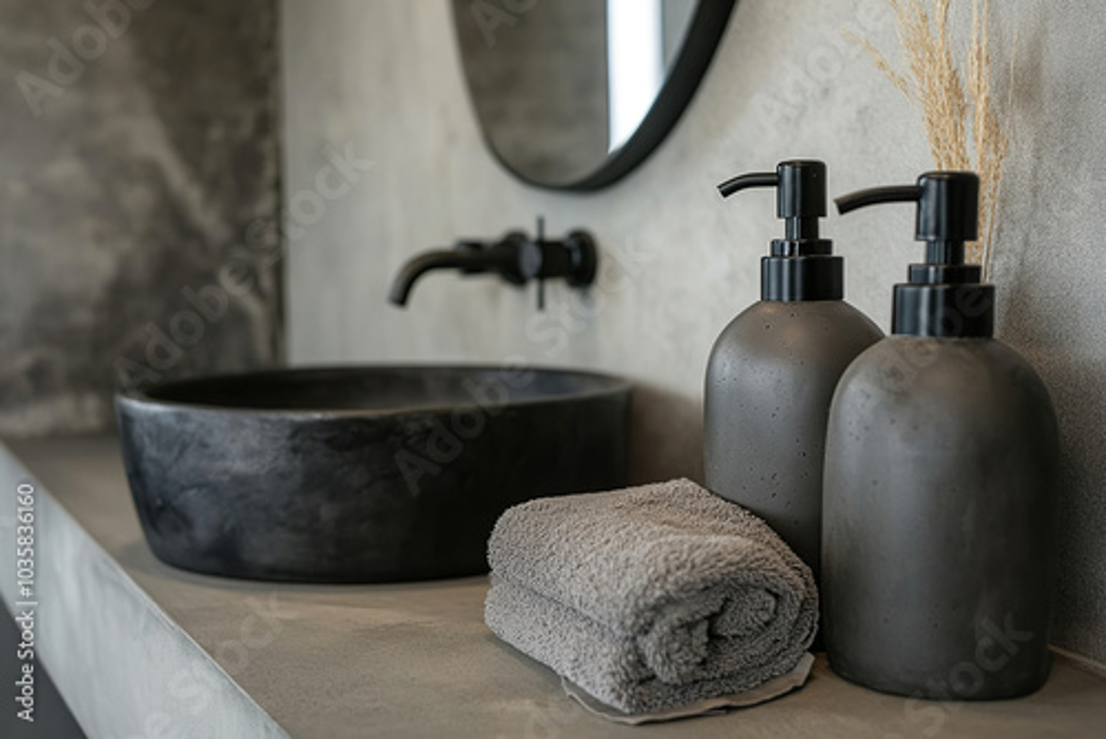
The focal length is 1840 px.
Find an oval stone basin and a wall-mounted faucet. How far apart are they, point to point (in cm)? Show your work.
Oval stone basin: at (359, 463), depth: about 111.6 cm
Wall-mounted faucet: at (509, 262), depth: about 143.9 cm
Offset in the image plane: about 16.4 cm
Depth offset = 143.9 - 111.6 = 32.3 cm
Distance = sqrt(offset in the image plane^2 + depth offset^2) = sqrt(16.4^2 + 32.3^2) = 36.2 cm
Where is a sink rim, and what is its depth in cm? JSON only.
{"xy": [363, 412], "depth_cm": 111.8}
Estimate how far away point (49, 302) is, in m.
1.832
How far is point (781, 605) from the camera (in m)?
0.919
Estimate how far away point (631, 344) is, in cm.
132.5
